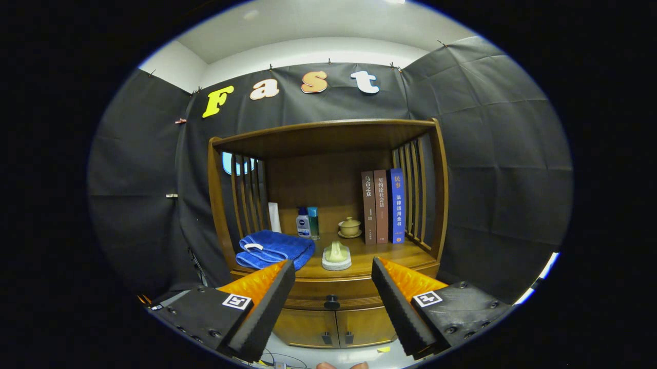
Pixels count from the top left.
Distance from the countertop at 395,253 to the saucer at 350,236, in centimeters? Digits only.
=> 19.8
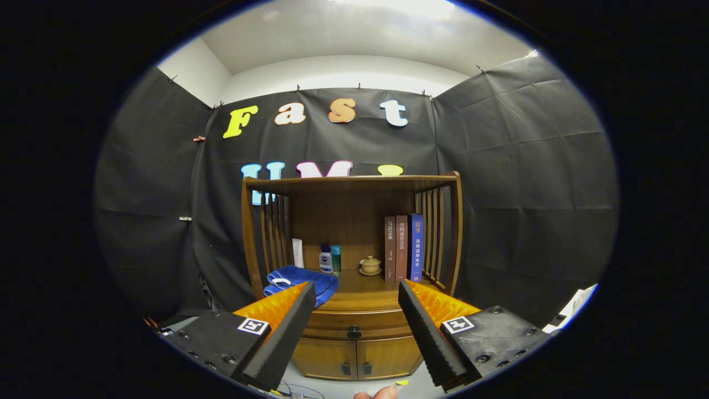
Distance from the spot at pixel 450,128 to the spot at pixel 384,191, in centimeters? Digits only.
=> 95.2
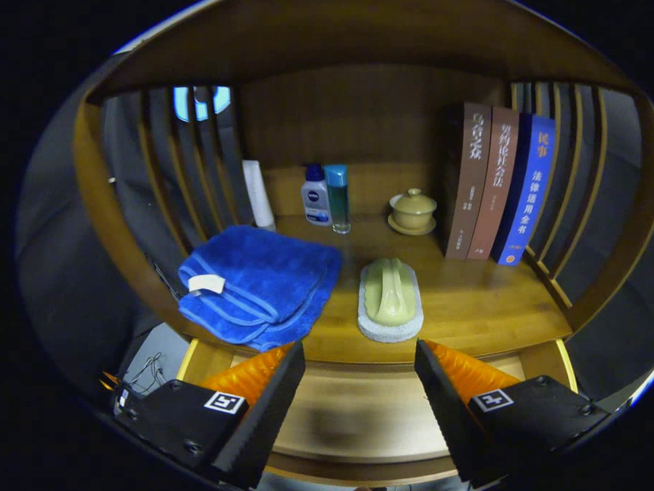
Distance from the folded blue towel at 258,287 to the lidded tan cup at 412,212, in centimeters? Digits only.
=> 26.6
